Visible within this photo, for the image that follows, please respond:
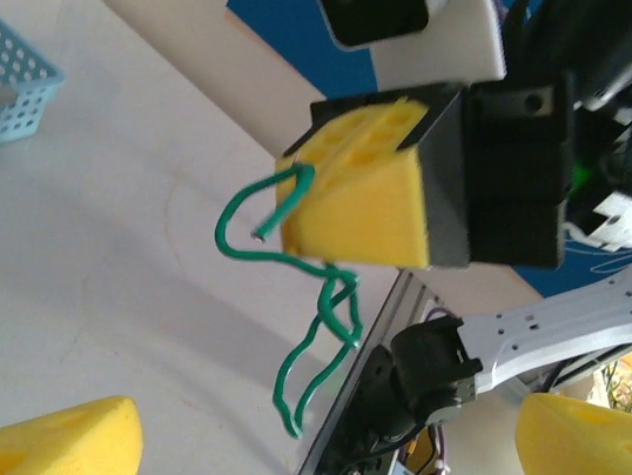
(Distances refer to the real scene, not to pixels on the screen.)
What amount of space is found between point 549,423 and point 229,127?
28.41 inches

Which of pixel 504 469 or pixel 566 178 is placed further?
pixel 504 469

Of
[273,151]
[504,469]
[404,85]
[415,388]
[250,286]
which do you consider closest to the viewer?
[404,85]

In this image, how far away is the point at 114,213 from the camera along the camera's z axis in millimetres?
496

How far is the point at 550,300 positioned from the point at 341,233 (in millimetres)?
384

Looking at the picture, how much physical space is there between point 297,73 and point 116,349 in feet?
1.65

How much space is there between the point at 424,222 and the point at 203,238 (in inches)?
17.87

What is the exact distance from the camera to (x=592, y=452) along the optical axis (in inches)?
2.68

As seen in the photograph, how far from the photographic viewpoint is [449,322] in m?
0.45

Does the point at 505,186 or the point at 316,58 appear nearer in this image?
the point at 505,186

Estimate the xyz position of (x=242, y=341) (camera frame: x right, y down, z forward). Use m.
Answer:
(-0.077, 0.109, 0.482)

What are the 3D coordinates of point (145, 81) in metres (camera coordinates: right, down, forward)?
(-0.255, -0.232, 0.692)

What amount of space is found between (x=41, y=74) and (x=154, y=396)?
1.107 feet

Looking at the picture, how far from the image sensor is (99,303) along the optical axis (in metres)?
0.42

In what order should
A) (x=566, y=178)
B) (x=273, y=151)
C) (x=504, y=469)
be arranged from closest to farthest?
(x=566, y=178) < (x=504, y=469) < (x=273, y=151)

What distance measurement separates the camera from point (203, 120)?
716 mm

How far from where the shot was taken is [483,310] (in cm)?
76.2

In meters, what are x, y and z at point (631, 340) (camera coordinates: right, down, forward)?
(0.287, 0.093, 0.411)

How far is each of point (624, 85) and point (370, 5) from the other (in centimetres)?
12.8

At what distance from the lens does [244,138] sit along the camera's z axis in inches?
29.60

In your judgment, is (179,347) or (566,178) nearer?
(566,178)

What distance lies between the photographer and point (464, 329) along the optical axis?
1.434 ft

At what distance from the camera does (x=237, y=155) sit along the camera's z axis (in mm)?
707
